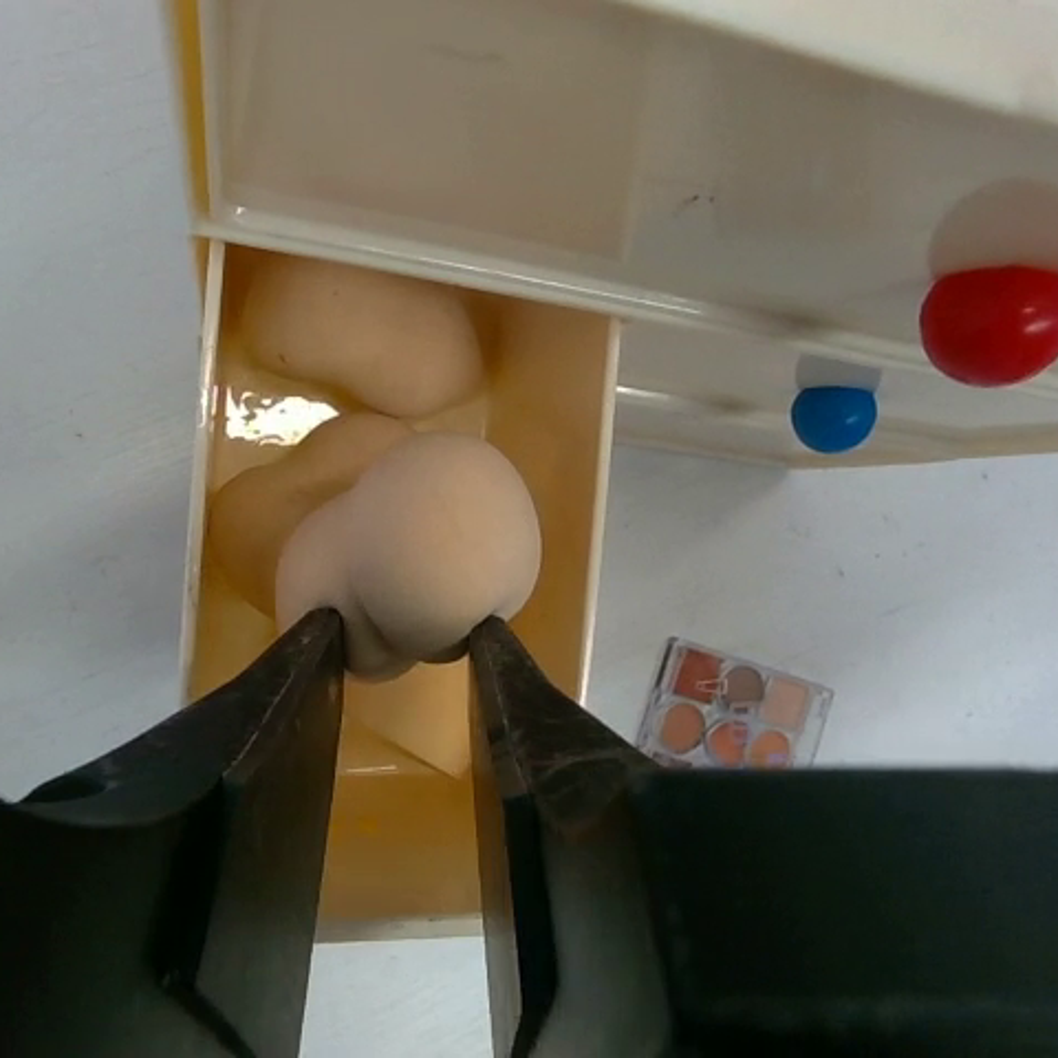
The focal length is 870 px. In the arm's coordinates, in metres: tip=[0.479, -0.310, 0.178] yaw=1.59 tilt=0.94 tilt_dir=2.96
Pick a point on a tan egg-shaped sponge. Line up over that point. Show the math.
Tan egg-shaped sponge: at (419, 541)
Going straight down, the gripper lands at: (404, 634)
Error right in the image ≈ -0.001 m
Error up in the image ≈ 0.016 m
Image right, in the arm's axes = (cos(yaw), sin(yaw)) = (cos(1.59), sin(1.59)) = (-0.019, 1.000)
Image up, in the arm's axes = (-sin(yaw), cos(yaw)) = (-1.000, -0.019)
Move = error right × image right + error up × image up = -0.001 × (-0.019, 1.000) + 0.016 × (-1.000, -0.019) = (-0.016, -0.001) m
Goal = tip + move = (0.479, -0.310) + (-0.016, -0.001) = (0.463, -0.311) m
Length of the move = √((-0.016)² + (-0.001)²) = 0.016 m
Lined up before the move (within 0.02 m)? 0.016 < 0.02, so yes
